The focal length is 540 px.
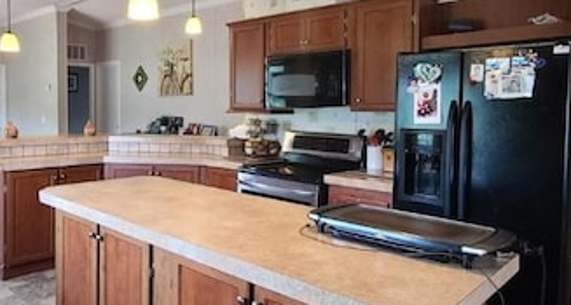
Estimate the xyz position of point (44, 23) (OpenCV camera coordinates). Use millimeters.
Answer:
(-3450, -1847, 7288)

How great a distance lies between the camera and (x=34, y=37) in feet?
24.8

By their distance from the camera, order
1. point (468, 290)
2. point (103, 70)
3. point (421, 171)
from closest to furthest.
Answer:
point (468, 290)
point (421, 171)
point (103, 70)

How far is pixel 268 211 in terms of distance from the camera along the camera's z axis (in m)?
2.20

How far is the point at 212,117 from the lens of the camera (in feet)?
22.1

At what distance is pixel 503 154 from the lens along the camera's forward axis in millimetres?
2576

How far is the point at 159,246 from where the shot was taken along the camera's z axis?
6.28ft

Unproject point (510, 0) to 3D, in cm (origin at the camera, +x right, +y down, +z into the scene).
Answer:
(125, -86, 317)

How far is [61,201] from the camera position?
2392mm

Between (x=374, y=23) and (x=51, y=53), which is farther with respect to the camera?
(x=51, y=53)

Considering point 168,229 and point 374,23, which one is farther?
point 374,23

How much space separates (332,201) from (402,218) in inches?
60.6

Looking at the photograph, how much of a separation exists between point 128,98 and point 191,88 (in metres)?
1.59

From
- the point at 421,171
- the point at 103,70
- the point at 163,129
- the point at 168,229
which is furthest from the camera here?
the point at 103,70

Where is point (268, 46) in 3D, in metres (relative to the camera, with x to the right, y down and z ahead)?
(-0.14, -0.82, 4.11)

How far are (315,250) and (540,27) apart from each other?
6.23ft

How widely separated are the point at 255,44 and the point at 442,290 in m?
3.10

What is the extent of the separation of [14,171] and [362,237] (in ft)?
10.0

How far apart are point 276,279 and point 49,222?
3202mm

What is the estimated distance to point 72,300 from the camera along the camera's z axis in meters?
2.51

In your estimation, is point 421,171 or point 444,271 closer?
point 444,271

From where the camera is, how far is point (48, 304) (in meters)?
3.43

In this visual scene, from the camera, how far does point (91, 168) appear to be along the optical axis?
431cm
